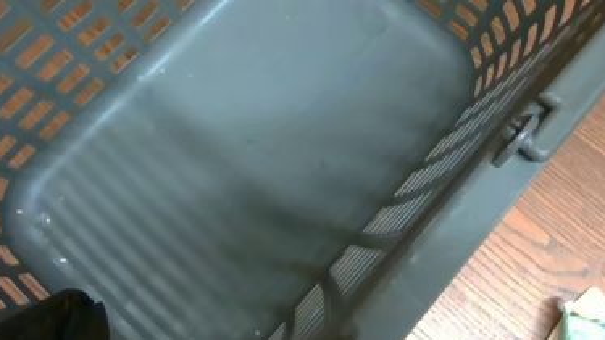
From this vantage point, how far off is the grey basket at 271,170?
about 43.7 centimeters
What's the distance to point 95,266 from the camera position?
about 43.3 centimeters
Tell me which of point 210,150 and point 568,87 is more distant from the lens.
point 210,150
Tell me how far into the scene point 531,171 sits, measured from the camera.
about 14.4 centimeters
